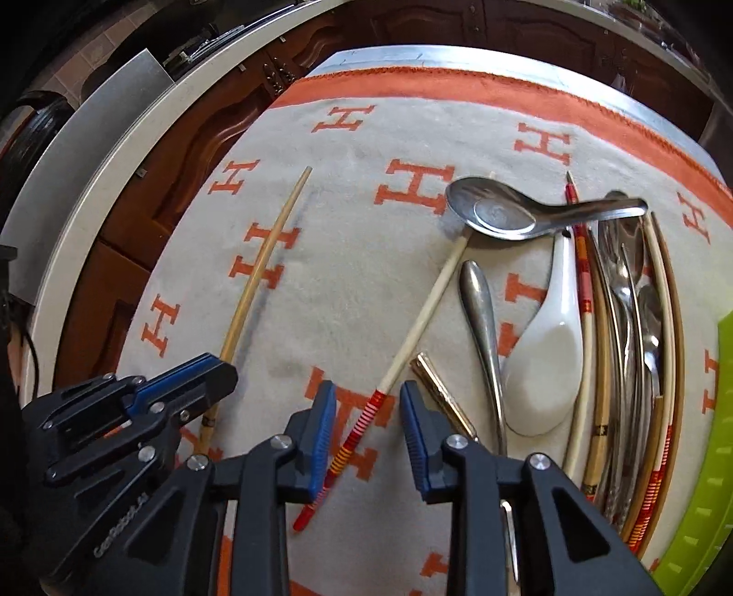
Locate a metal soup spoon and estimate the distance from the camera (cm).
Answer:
(500, 216), 14.2 cm

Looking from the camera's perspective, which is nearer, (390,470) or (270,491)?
(270,491)

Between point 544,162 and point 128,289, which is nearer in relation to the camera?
point 544,162

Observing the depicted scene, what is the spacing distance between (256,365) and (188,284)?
10.0cm

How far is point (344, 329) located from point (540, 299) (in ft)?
0.341

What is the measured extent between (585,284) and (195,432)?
0.248 meters

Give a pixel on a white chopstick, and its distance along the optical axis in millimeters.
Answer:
[426,317], 136 millimeters

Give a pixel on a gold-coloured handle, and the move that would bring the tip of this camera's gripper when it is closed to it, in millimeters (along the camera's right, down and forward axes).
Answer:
(440, 390), offset (32, -3, -9)

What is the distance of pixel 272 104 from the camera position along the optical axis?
261mm

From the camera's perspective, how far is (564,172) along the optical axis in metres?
0.142

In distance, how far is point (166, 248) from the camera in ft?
0.705

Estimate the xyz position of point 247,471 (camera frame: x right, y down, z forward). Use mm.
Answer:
(-33, 42, 63)

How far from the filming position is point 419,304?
139mm

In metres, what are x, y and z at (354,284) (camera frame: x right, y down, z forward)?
(-0.007, -0.017, 0.151)

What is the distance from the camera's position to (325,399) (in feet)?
0.345

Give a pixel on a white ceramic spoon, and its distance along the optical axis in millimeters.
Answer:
(545, 358), 102 millimeters

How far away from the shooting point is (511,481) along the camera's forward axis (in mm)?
62

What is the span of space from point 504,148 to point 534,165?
2.6cm

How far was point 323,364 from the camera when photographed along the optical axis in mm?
142

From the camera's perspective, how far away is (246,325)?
0.161m

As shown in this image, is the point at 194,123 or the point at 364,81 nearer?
the point at 364,81

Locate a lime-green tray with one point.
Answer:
(709, 460)
